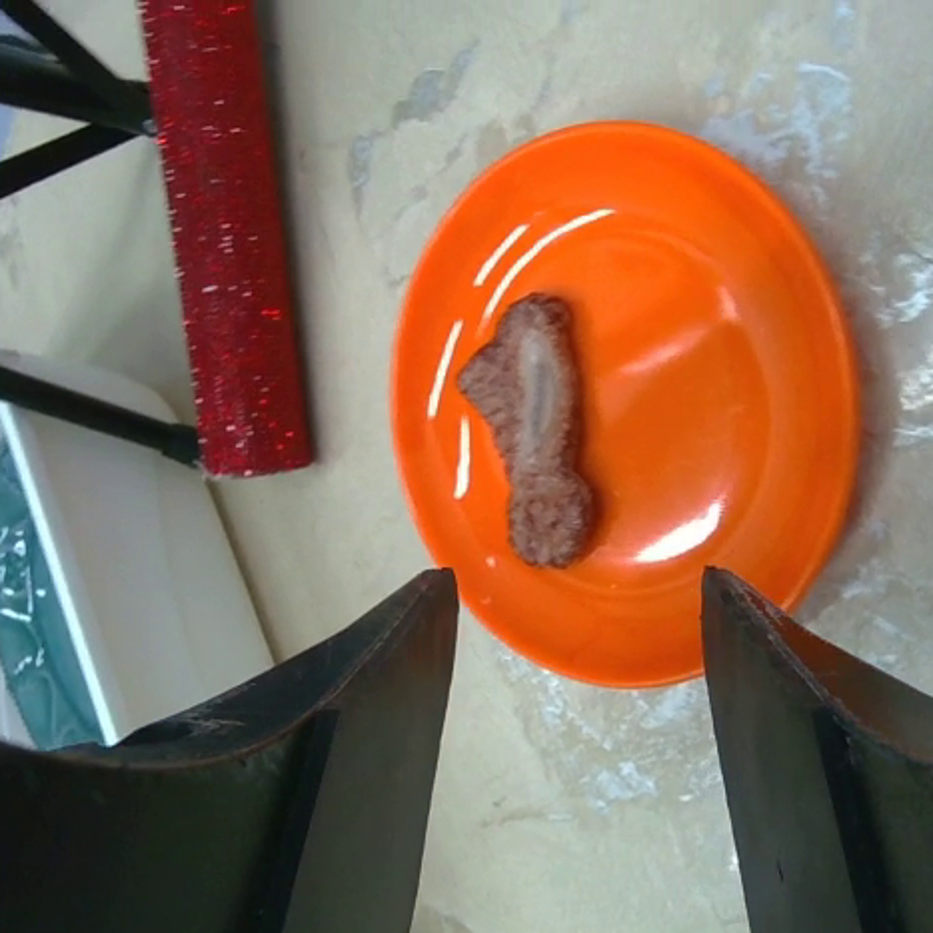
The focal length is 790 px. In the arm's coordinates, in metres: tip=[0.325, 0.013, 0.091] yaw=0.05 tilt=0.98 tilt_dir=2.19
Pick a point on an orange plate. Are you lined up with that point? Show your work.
Orange plate: pixel (714, 348)
Going straight down, the gripper lands at: (738, 540)
Offset right in the picture ≈ -0.009 m
Offset up in the picture ≈ 0.048 m
Picture right, in the arm's axes = (cos(yaw), sin(yaw)) = (cos(0.05), sin(0.05)) = (0.999, 0.050)
Picture up, in the arm's axes = (-sin(yaw), cos(yaw)) = (-0.050, 0.999)
Move = offset right * picture right + offset up * picture up = -0.009 * (0.999, 0.050) + 0.048 * (-0.050, 0.999) = (-0.011, 0.048) m
Goal = tip + move = (0.325, 0.013) + (-0.011, 0.048) = (0.314, 0.061) m
Distance to move = sqrt((-0.011)^2 + 0.048^2) = 0.049 m
Lined up (within 0.02 m)? 0.049 >= 0.02, so no
